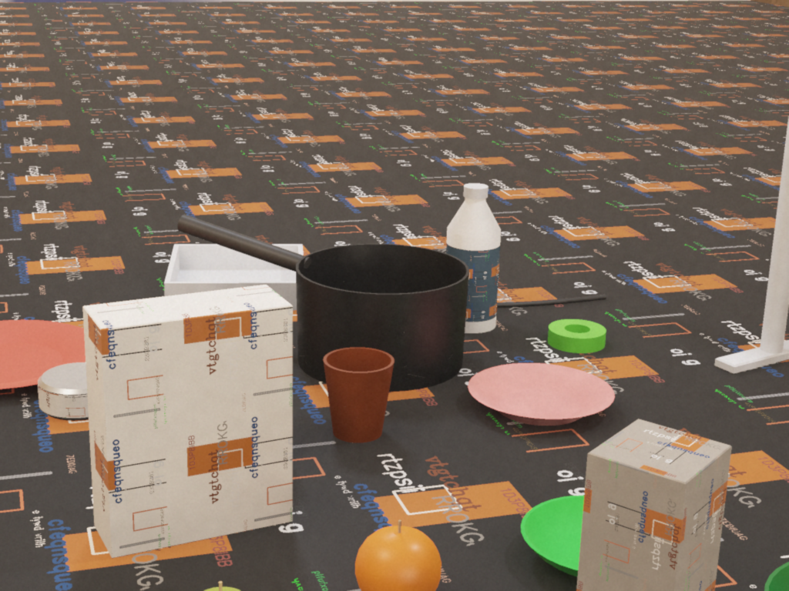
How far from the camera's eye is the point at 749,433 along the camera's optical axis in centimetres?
133.3

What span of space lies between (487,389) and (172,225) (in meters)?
0.831

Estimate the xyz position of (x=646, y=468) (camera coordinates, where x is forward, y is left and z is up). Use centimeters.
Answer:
(80.3, -15.9, -10.9)

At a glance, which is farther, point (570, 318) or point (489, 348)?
point (570, 318)

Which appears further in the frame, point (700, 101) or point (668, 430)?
point (700, 101)

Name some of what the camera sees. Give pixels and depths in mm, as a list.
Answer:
- plate (541, 392): 1414 mm
- box (189, 416): 1051 mm

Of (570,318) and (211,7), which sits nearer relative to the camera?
(570,318)

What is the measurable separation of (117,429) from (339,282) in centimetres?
57.0

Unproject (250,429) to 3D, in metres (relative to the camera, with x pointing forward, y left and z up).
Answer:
(1.080, 0.122, -0.114)

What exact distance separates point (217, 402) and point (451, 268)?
526 mm

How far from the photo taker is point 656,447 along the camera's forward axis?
83.3cm

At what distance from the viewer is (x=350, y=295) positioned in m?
1.382

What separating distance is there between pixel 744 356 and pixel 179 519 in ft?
2.466

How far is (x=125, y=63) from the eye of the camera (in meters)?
3.742

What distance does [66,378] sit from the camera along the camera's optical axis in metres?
1.334

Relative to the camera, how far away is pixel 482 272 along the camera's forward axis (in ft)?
5.188

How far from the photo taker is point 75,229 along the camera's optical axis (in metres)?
2.014

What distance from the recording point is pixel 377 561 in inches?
38.12
